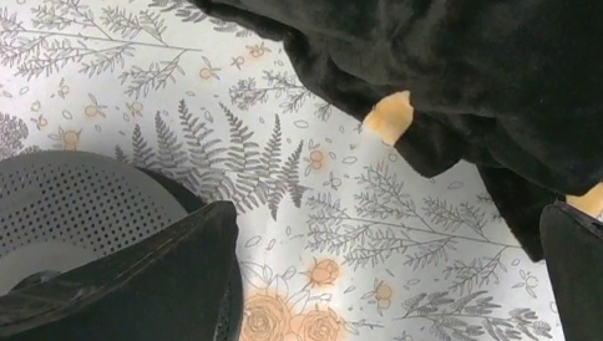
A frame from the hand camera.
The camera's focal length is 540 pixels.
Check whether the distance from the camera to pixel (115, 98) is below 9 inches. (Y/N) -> N
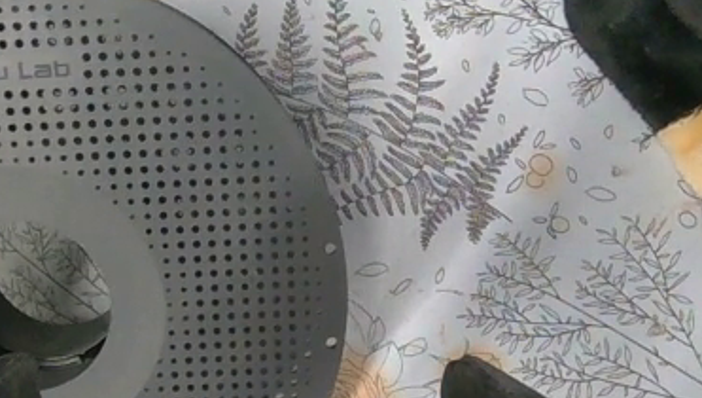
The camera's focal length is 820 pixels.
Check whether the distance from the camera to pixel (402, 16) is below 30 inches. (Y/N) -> Y
